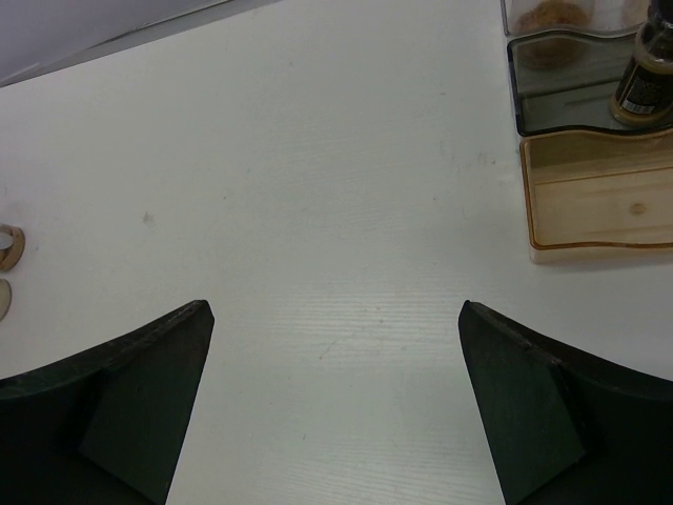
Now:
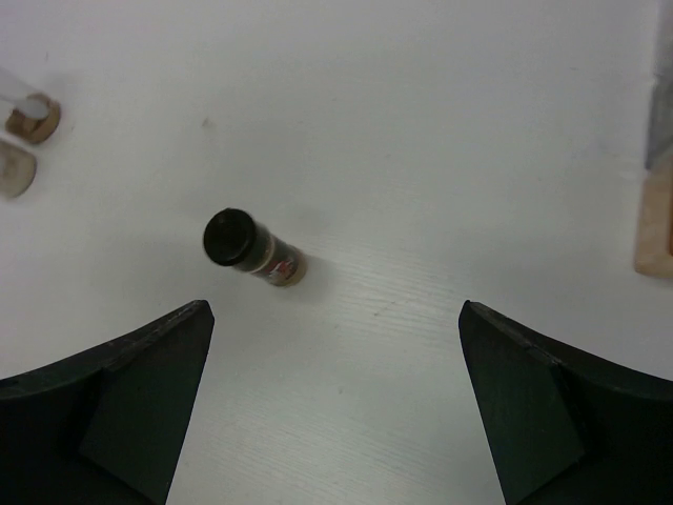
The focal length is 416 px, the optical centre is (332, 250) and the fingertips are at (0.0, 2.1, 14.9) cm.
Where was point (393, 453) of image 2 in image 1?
[361, 486]
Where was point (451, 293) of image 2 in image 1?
[381, 322]
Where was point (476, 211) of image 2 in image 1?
[387, 241]
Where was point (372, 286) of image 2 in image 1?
[312, 332]
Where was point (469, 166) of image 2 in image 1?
[373, 201]
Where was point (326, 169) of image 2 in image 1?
[253, 234]
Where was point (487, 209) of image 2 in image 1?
[396, 237]
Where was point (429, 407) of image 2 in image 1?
[384, 435]
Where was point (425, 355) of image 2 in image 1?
[369, 386]
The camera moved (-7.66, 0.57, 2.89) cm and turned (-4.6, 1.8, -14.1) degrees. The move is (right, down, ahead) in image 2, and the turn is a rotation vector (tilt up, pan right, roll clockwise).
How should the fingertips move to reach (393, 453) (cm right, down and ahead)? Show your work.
Match in image 1: (361, 486)
Lens distortion: small
Corrected for the turn = (361, 486) rotated by (4.6, -1.8, 14.1) degrees = (295, 442)
Parallax in x = 295 - 393 = -98 px
Pixels from centre = 295 - 332 = -37 px
Depth = (focal length * move right - pixels from centre * move ahead) / parallax = (416 * (-7.66) - (-37) * 2.89) / (-98) = (-3186.56 - (-106.93)) / (-98) = -3079.63 / (-98) = 31.4 cm
Right of the camera: about 4.7 cm
Down from the camera: about 15.5 cm
From the fingertips = (right, down, depth) - fingertips = (4.7, 15.5, 31.4) - (0.0, 2.1, 14.9) = (4.7, 13.4, 16.5) cm
Between the fingers? no
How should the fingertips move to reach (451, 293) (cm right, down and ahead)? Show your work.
Match in image 1: (381, 322)
Lens distortion: small
Corrected for the turn = (381, 322) rotated by (4.6, -1.8, 14.1) degrees = (353, 296)
Parallax in x = 353 - 451 = -98 px
Pixels from centre = 353 - 332 = 21 px
Depth = (focal length * move right - pixels from centre * move ahead) / parallax = (416 * (-7.66) - 21 * 2.89) / (-98) = (-3186.56 - 60.69) / (-98) = -3247.25 / (-98) = 33.1 cm
Right of the camera = (x - centre x) * depth / focal length = (451 - 332) * 33.1 / 416 = 9.5 cm
Down from the camera = (y - centre y) * depth / focal length = (293 - 250) * 33.1 / 416 = 3.4 cm
From the fingertips = (right, down, depth) - fingertips = (9.5, 3.4, 33.1) - (0.0, 2.1, 14.9) = (9.5, 1.3, 18.2) cm
Between the fingers? no
